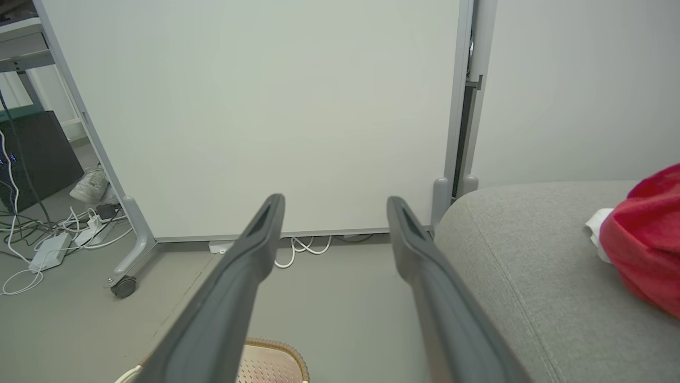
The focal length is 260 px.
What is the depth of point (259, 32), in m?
0.579
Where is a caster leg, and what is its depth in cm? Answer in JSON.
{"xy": [124, 288], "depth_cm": 74.4}
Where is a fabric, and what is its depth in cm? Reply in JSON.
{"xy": [586, 335], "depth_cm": 20.5}
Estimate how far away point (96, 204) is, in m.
1.182
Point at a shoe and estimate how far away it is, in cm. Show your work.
Location: (88, 190)
Opposite edges: (82, 178), (103, 193)
Span in the image = sqrt((103 - 82)^2 + (193 - 178)^2) = 26 px
Physical span: about 11.0 cm
Distance = focal length * physical span / span in the image = 260 * 11.0 / 26 = 110.0 cm
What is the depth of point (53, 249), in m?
0.957
